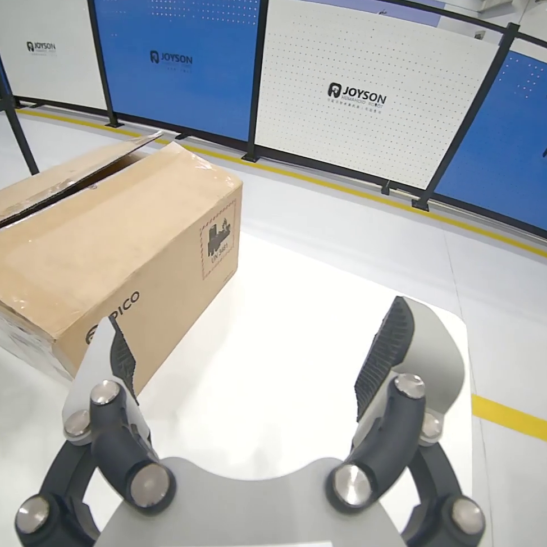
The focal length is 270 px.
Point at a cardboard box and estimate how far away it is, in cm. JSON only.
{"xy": [126, 233], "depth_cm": 27.6}
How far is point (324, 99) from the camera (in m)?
1.904
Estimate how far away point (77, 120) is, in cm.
249.2
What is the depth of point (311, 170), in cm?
227.6
